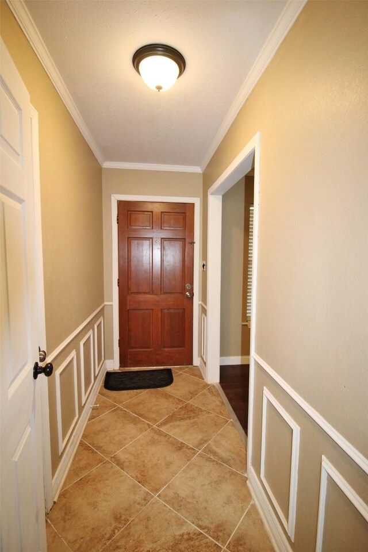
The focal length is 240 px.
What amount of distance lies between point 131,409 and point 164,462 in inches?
27.0

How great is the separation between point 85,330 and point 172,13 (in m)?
2.16

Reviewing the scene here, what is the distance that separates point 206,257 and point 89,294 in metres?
1.34

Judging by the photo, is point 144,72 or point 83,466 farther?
point 83,466

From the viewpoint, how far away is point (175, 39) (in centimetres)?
122

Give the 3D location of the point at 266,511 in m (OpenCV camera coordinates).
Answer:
(0.44, 1.26, 1.28)

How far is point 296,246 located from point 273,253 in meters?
0.20

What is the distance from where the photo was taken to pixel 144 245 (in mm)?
3014

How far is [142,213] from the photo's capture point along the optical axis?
9.77 ft

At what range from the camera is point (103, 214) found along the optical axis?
2.91 m

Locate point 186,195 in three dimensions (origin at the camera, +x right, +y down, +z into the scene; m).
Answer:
(0.03, -1.01, 3.01)

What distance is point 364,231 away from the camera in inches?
27.4

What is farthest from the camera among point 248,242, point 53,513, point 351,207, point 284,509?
point 248,242

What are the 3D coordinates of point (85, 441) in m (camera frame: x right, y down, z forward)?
(-0.77, 1.29, 1.86)

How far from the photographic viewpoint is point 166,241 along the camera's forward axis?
3.04 m

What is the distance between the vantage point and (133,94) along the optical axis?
5.28 ft

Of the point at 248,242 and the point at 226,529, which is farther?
the point at 248,242

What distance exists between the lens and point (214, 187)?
2352mm

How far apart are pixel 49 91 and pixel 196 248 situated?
2057mm

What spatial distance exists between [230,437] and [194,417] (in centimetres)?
37

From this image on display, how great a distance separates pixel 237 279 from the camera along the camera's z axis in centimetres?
315

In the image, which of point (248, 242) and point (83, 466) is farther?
point (248, 242)

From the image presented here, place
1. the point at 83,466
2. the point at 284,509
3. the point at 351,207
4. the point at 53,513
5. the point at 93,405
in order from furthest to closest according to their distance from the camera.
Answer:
the point at 93,405
the point at 83,466
the point at 53,513
the point at 284,509
the point at 351,207
